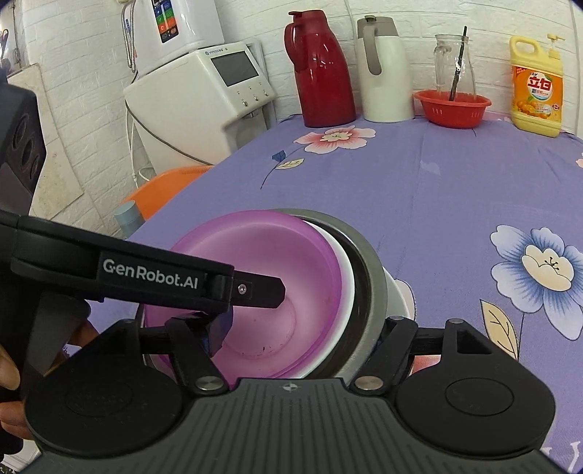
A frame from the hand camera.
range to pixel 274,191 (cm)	37.4
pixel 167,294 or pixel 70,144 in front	pixel 167,294
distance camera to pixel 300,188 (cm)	36.3
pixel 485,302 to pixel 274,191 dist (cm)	29.4
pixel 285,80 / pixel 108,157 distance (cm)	67.8
